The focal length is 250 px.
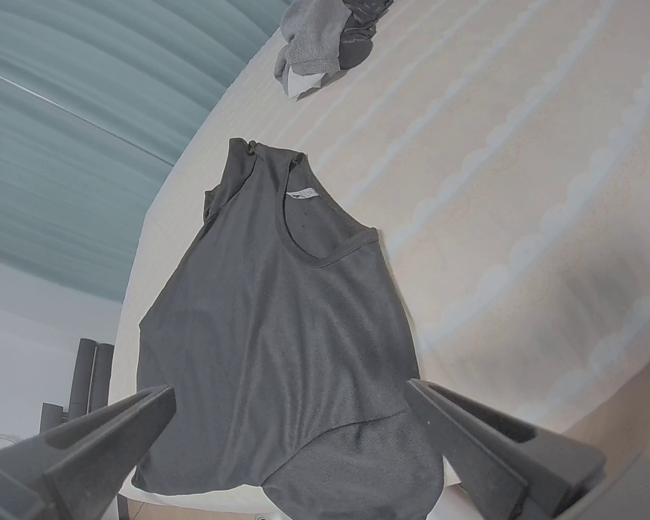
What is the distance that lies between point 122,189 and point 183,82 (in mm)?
848

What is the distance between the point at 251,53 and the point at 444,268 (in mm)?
1609

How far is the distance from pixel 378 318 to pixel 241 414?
179 mm

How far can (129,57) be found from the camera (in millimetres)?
877

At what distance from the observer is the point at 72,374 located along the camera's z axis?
133.1 cm

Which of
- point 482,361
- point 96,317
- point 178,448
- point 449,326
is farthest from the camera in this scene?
point 96,317

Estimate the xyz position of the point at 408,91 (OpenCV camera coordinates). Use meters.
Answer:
(0.098, -0.185, 0.249)

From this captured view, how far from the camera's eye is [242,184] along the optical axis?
416 millimetres

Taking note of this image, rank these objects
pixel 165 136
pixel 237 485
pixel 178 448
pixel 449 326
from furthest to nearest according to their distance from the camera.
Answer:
pixel 165 136 → pixel 178 448 → pixel 237 485 → pixel 449 326

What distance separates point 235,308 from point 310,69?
37.2 centimetres

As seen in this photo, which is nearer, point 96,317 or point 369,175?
point 369,175

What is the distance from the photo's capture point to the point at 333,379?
18.6cm

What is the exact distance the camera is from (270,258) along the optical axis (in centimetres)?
29.1

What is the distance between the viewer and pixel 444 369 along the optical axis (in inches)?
5.85

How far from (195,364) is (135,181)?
1.67 m

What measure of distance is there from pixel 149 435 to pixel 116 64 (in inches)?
68.96

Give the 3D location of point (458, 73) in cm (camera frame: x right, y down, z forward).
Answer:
(14.3, -18.7, 21.2)

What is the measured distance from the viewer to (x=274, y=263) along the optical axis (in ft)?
0.93

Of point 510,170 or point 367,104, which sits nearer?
point 510,170

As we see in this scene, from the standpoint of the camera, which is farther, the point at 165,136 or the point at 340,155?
the point at 165,136

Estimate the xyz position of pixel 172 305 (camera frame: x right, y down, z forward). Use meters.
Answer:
(-0.306, 0.094, 0.449)

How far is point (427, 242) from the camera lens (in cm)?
18.7

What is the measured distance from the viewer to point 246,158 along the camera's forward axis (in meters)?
0.41
